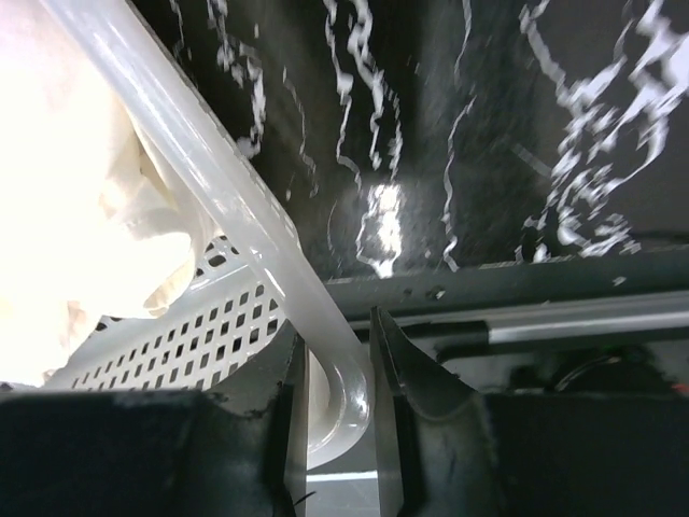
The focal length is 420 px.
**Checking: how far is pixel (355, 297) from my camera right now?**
10 inches

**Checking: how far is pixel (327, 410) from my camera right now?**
5 inches

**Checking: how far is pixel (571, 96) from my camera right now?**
7 inches

